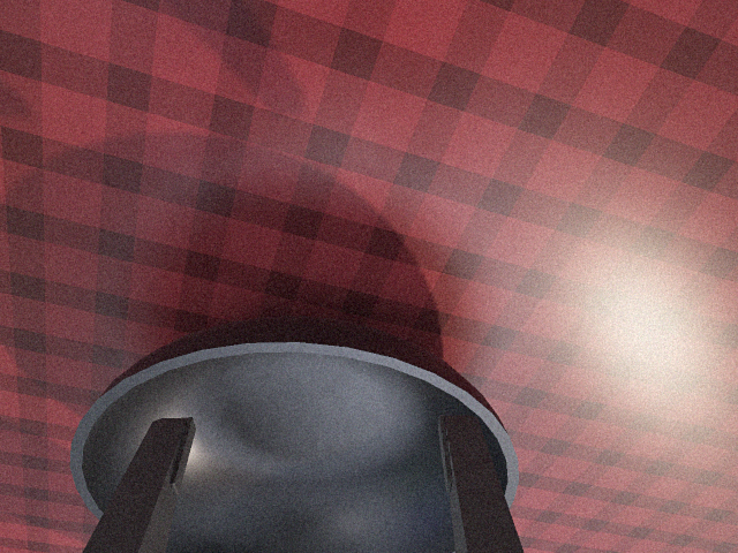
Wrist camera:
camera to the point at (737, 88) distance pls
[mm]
Looking through the camera, the point at (737, 88) is about 124 mm away.
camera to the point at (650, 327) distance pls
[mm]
Looking through the camera, the point at (650, 327) is about 169 mm away.
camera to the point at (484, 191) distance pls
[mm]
Looking through the camera, the point at (484, 191) is about 140 mm away.
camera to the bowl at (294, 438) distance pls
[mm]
Looking through the camera, the bowl at (294, 438) is about 194 mm away.
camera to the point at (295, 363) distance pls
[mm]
Looking through the camera, the point at (295, 363) is about 171 mm away.
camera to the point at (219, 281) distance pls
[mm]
Looking through the camera, the point at (219, 281) is about 157 mm away.
